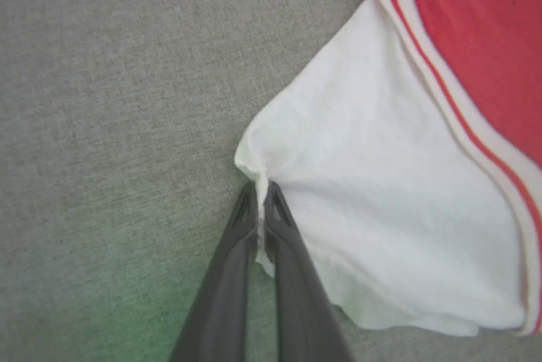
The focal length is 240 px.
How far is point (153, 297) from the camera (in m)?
0.09
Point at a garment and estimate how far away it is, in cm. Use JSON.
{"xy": [424, 202], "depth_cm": 9.4}
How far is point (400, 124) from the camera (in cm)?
10.1
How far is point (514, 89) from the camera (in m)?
0.10
